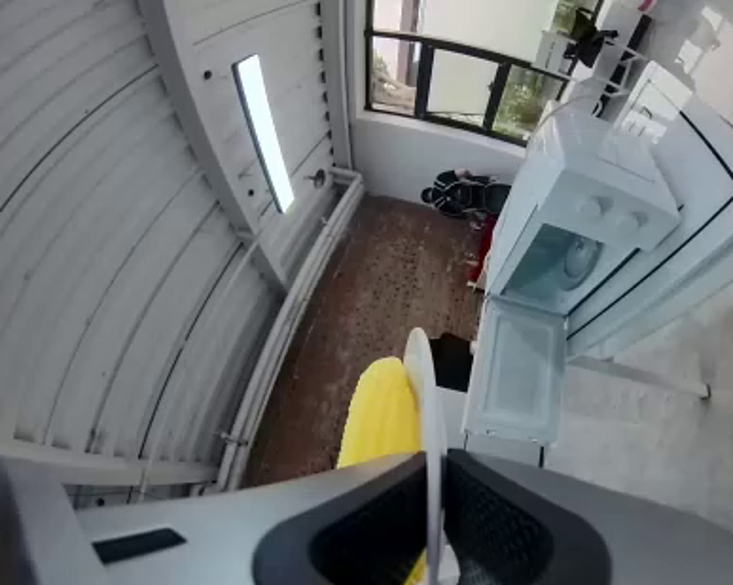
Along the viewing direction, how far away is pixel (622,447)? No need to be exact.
~38 inches
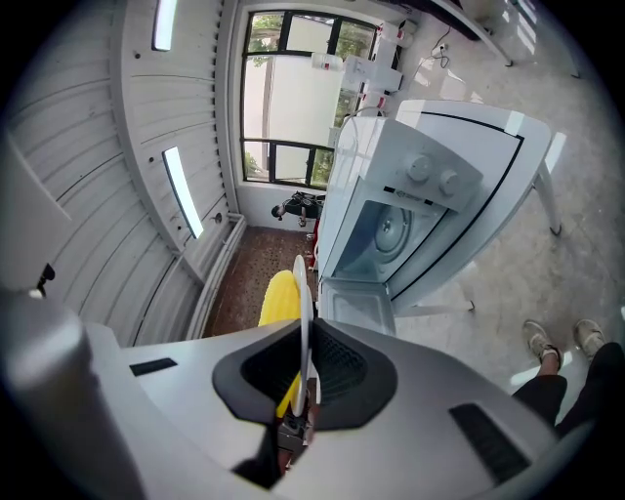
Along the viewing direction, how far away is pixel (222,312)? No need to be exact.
~91 inches
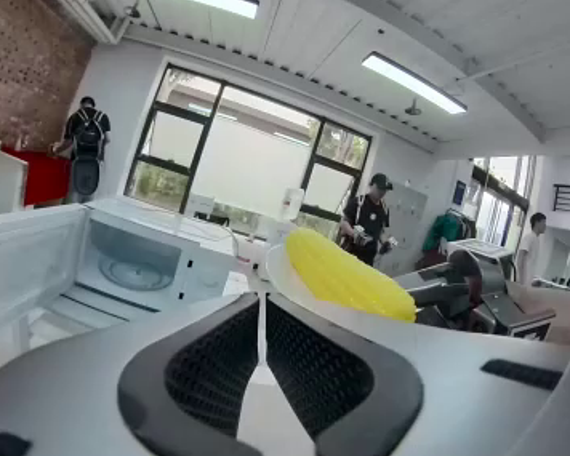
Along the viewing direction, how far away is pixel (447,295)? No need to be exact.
~10 inches
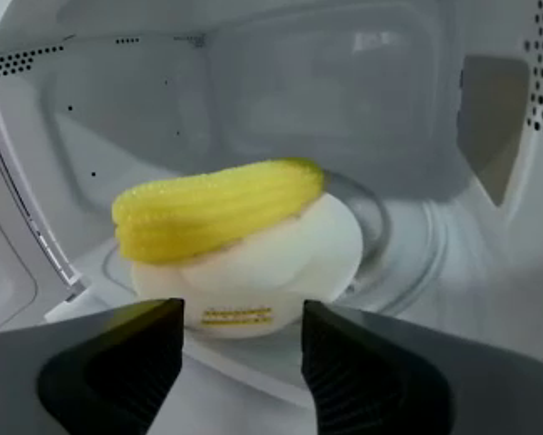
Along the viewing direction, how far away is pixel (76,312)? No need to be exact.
~7 inches
